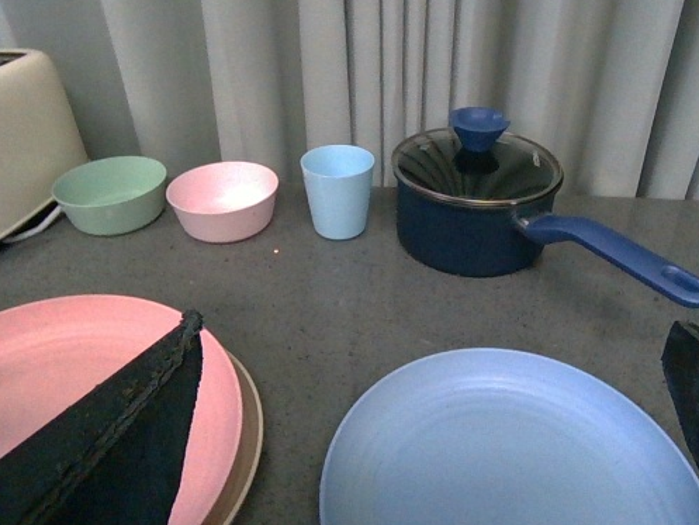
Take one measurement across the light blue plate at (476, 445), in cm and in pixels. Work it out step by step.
Real size ≈ 22.0 cm
Edges: (331, 446), (675, 446)
Size in pixels = 675 - 331 = 344 px
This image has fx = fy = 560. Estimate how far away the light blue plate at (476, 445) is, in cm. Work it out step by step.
Distance from the camera = focal length · real size / size in pixels = 560 · 22.0 / 344 = 35.8 cm
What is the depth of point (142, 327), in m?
0.44
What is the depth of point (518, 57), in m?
0.66
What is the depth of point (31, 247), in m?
0.61
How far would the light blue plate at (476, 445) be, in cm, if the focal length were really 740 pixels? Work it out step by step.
Distance from the camera = focal length · real size / size in pixels = 740 · 22.0 / 344 = 47.3 cm
